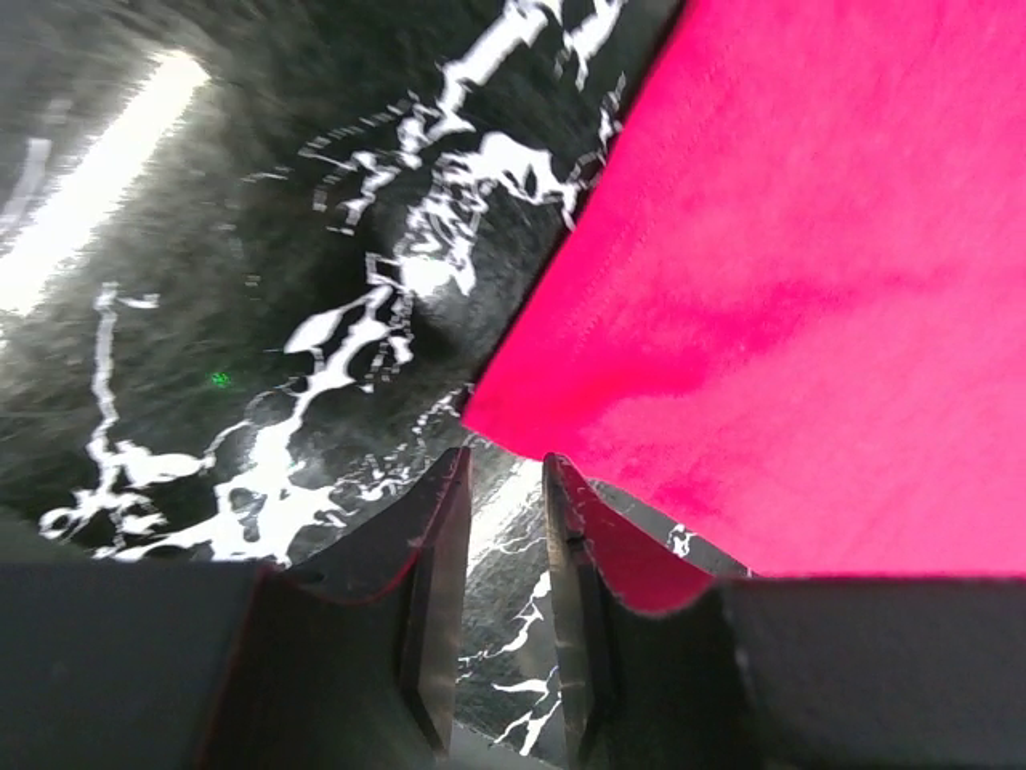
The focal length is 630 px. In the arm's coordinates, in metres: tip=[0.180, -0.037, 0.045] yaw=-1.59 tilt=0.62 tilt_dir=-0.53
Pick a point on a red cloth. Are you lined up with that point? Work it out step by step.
Red cloth: at (771, 337)
Where the gripper would land if lowered straight down: (465, 415)
Gap right in the picture ≈ 0.106 m
Gap up in the picture ≈ 0.016 m
Picture right, in the arm's axes = (cos(yaw), sin(yaw)) = (cos(-1.59), sin(-1.59)) = (-0.019, -1.000)
Picture up, in the arm's axes = (-sin(yaw), cos(yaw)) = (1.000, -0.019)
Move = gap right × picture right + gap up × picture up = 0.106 × (-0.019, -1.000) + 0.016 × (1.000, -0.019) = (0.014, -0.106) m
Goal = tip + move = (0.180, -0.037) + (0.014, -0.106) = (0.194, -0.143) m
Length of the move = √(0.014² + (-0.106)²) = 0.107 m
Lined up (within 0.02 m)? 0.107 ≥ 0.02, so no
